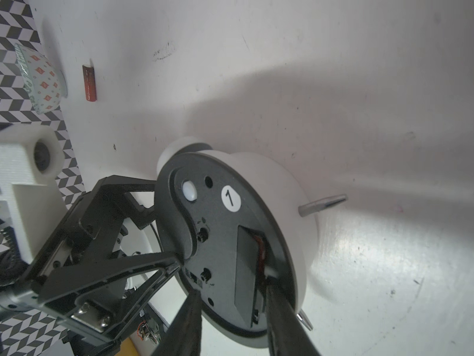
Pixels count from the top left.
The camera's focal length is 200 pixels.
Q1. where's the reddish battery at x=261, y=251 from the tool tip, lateral vertical and depth
Round it.
A1. 2 cm right, 2 cm up, 1 cm forward.

